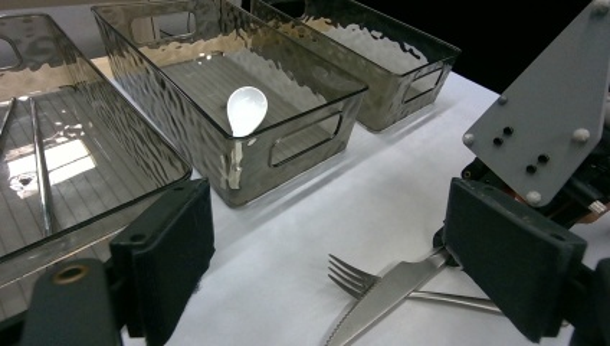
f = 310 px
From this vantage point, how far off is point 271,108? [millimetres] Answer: 370 mm
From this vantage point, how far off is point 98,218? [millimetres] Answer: 150 mm
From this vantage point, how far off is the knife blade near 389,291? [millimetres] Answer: 220 mm
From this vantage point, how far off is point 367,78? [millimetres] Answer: 344 mm
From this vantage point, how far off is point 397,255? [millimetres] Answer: 254 mm
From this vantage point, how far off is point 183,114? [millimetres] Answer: 254 mm
